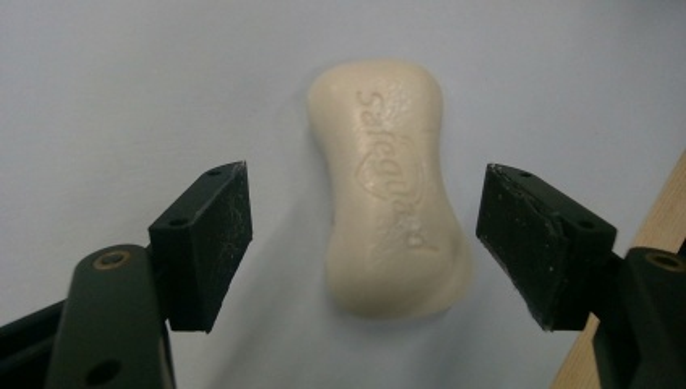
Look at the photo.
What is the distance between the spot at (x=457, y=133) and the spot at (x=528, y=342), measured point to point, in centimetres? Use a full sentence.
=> The actual distance between the spot at (x=457, y=133) and the spot at (x=528, y=342) is close to 9.1 centimetres.
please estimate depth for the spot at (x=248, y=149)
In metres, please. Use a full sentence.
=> The spot at (x=248, y=149) lies at roughly 0.146 metres from the camera.
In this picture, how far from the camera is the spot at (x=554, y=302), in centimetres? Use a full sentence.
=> Along the camera's viewing axis, the spot at (x=554, y=302) is 7.7 centimetres out.
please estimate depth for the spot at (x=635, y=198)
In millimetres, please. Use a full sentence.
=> The spot at (x=635, y=198) is at a depth of 156 millimetres.
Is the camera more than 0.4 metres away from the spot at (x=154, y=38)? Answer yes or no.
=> no
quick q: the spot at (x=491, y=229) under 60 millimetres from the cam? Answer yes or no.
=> no
